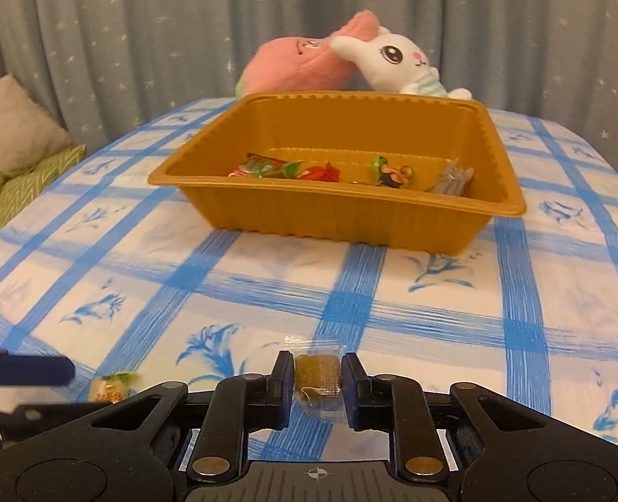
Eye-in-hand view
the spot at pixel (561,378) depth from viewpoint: 159mm
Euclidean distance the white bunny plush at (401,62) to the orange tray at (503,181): 260mm
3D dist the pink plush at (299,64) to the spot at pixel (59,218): 370mm
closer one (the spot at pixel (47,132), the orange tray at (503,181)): the orange tray at (503,181)
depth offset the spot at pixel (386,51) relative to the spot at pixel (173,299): 155mm
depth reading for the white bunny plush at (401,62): 396mm
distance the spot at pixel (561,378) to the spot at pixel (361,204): 164mm
